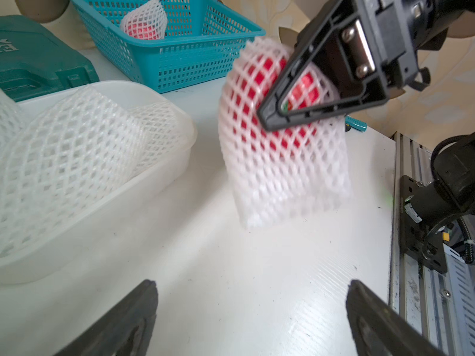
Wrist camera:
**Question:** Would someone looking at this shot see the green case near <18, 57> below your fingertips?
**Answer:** no

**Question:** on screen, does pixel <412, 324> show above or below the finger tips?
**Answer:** below

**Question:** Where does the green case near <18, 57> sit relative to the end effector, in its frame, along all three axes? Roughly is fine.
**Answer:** 13 in left / 4 in up / 10 in forward

